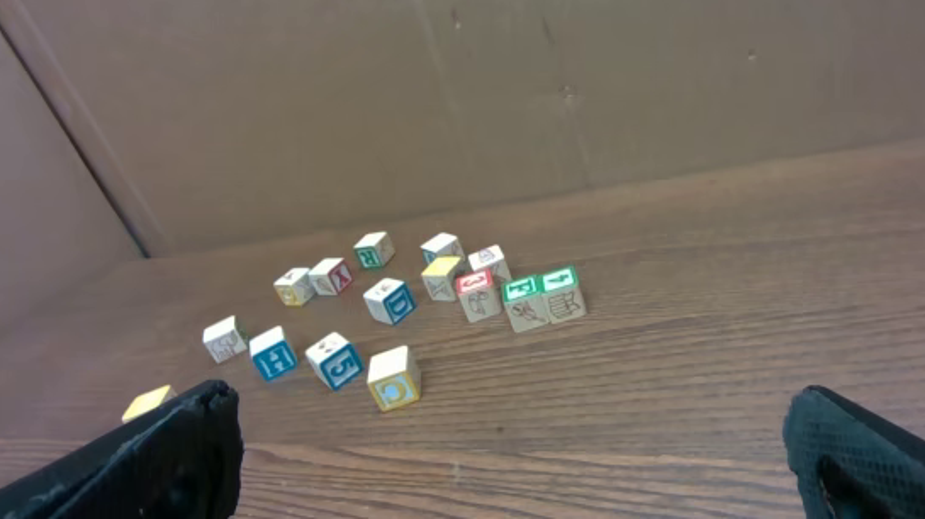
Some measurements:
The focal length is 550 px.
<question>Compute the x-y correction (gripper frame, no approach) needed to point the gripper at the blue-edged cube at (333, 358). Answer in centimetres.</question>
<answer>left by 15.7 cm and down by 21.9 cm</answer>
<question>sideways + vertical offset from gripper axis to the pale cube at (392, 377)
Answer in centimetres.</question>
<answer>left by 9.7 cm and down by 19.9 cm</answer>
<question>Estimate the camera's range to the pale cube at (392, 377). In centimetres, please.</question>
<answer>approximately 39.2 cm</answer>
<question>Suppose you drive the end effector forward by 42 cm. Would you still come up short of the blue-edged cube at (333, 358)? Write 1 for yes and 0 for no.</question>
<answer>0</answer>
